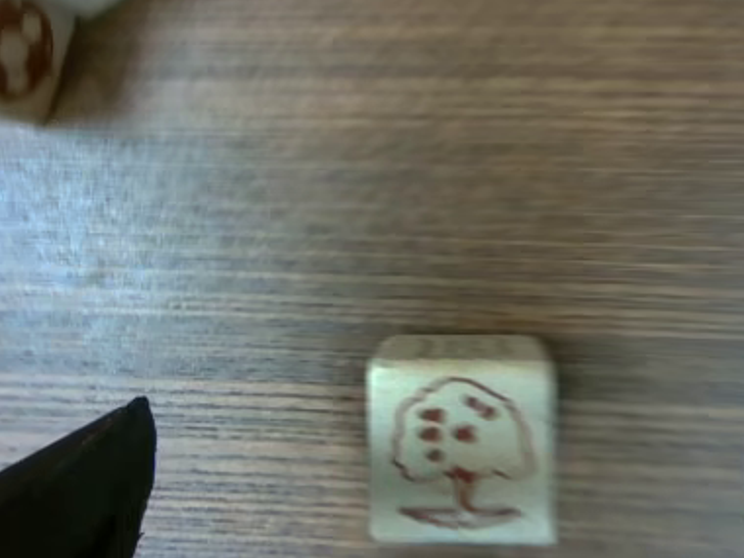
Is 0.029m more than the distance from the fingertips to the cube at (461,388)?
Yes

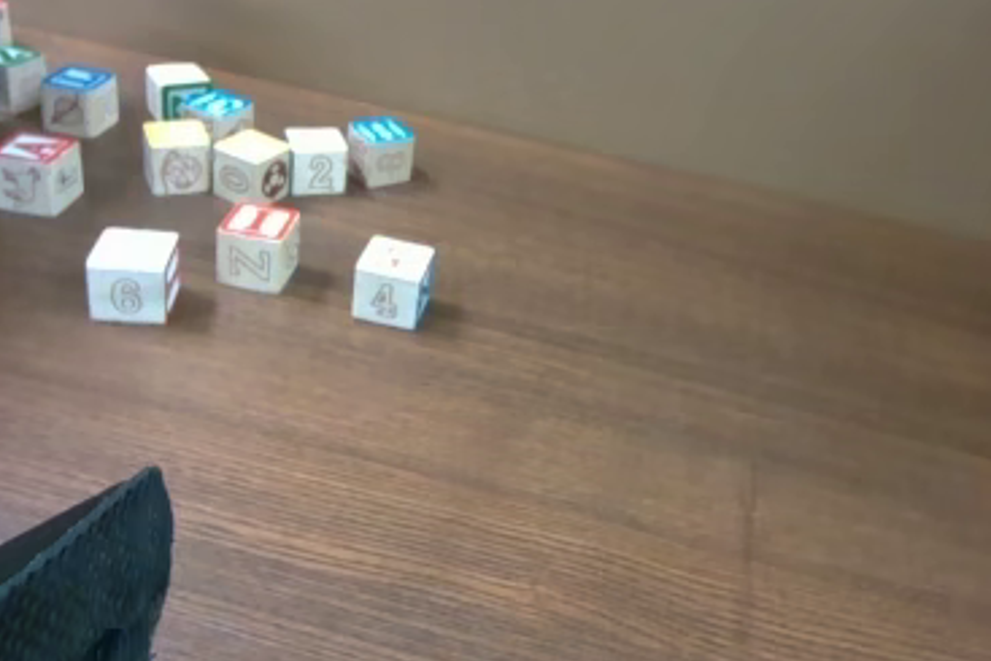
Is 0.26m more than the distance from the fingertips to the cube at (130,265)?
No

